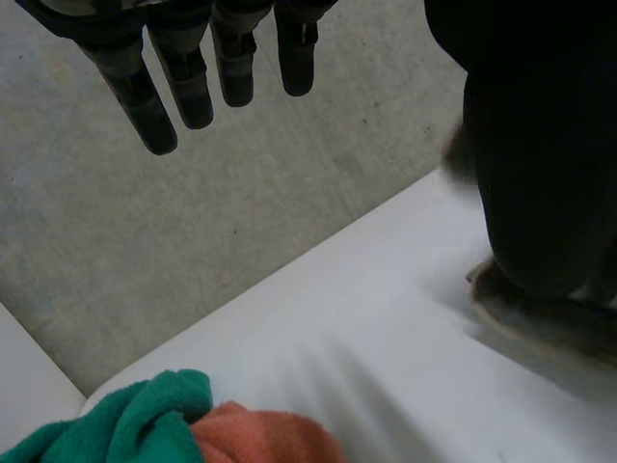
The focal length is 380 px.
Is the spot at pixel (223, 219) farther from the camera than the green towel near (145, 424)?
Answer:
Yep
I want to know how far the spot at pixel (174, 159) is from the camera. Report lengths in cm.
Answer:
That's 62.0 centimetres.
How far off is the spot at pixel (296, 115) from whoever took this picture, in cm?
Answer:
I'd estimate 66.3 centimetres.
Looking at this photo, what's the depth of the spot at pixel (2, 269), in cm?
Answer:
It's 57.7 centimetres away.
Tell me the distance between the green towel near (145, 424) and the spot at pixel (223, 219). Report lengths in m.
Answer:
My estimate is 0.419 metres.
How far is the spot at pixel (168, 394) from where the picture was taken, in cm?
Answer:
Its depth is about 30.2 centimetres.
